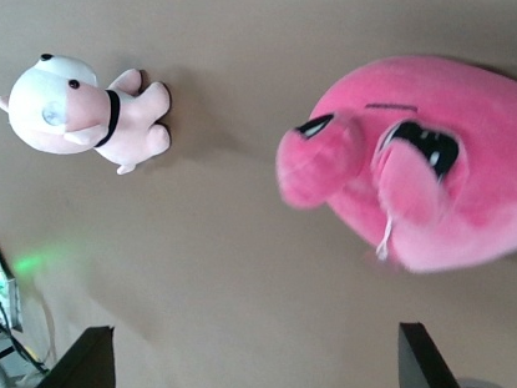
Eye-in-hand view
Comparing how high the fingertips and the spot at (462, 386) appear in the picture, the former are higher.
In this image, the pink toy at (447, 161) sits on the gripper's right.
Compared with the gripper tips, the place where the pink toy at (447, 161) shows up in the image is higher.
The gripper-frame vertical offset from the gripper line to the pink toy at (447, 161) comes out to 4.8 centimeters up.
